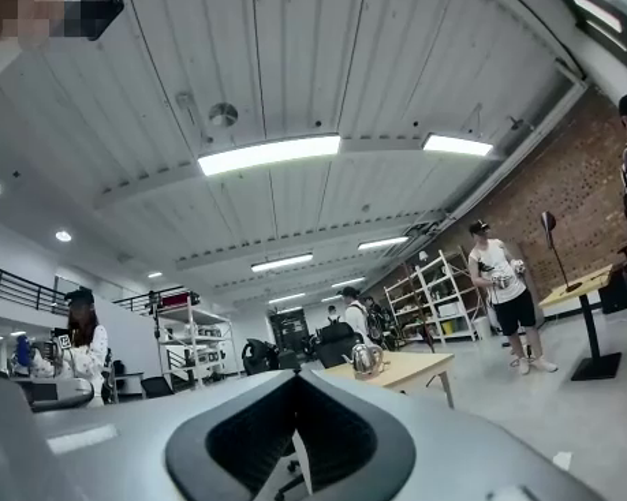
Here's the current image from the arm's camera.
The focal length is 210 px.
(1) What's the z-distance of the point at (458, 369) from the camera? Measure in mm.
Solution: Around 1978 mm.
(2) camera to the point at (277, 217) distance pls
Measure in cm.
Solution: The point at (277, 217) sits about 263.4 cm away.
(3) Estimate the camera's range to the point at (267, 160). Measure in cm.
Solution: Roughly 140.8 cm from the viewpoint.
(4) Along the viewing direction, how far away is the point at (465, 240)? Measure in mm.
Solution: Roughly 3428 mm from the viewpoint.
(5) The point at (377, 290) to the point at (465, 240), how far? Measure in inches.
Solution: Best guess: 94.4 in.
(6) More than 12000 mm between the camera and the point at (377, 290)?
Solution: Nope.
